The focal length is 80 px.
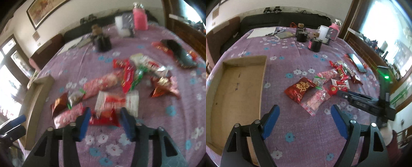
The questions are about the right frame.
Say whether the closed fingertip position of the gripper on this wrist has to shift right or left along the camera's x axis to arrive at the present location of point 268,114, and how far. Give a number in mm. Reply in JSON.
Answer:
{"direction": "left", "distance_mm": 43}

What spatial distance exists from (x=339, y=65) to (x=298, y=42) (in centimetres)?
23.8

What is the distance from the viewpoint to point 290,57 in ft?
0.945

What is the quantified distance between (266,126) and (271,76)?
0.177 metres

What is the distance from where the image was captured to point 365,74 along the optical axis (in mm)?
360

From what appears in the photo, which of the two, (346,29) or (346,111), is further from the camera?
(346,29)

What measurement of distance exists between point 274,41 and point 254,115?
14.39 inches

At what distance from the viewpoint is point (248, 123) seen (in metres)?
0.128

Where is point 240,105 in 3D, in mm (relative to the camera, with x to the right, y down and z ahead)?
(-162, 53, 144)

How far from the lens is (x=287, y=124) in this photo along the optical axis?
155mm

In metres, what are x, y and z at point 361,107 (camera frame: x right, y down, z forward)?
(0.117, 0.048, 0.130)

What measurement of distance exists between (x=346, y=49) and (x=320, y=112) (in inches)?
19.52

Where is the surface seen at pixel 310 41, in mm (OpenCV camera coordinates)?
(26, -197, 322)

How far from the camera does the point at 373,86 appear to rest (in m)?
0.313

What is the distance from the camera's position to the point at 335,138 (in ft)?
0.497

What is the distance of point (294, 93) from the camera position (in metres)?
0.193

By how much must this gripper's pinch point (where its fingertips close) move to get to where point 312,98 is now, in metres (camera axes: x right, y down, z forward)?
(0.017, 0.000, 0.059)

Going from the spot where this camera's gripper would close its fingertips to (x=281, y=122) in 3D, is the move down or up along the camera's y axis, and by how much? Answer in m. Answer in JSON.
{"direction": "down", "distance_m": 0.049}

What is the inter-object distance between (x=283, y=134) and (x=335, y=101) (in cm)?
16.5

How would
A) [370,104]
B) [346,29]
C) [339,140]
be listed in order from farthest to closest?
[346,29] > [339,140] > [370,104]

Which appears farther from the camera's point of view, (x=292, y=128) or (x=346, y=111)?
(x=346, y=111)

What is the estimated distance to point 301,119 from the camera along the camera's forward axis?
16.9 cm

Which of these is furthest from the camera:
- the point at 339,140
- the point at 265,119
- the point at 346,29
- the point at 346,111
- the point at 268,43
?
the point at 346,29

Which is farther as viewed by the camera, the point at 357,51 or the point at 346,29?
the point at 346,29

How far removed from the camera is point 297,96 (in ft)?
0.623

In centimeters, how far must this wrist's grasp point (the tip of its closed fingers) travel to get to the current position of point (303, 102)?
6.6

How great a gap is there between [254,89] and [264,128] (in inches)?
5.99
